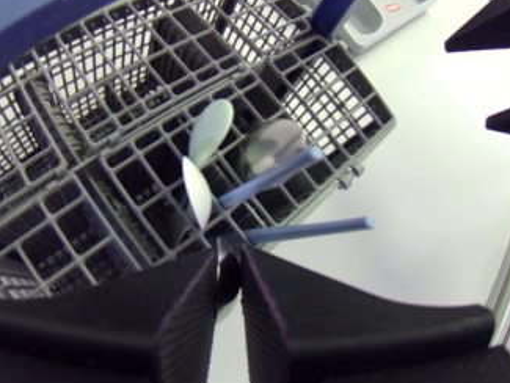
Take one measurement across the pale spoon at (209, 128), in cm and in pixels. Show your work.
True size ≈ 2.6 cm
Opposite edges: (190, 159), (228, 101)
Size in the image = √((228 - 190)² + (159 - 101)²) = 69 px
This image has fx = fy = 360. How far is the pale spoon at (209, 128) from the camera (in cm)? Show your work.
Distance from the camera = focal length · true size / size in the image = 360 · 2.6 / 69 = 13.6 cm
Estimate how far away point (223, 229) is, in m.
0.142
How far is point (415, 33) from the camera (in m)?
0.454
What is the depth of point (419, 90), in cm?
40.3
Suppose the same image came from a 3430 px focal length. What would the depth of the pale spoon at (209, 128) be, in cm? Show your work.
Distance from the camera = focal length · true size / size in the image = 3430 · 2.6 / 69 = 129.2 cm
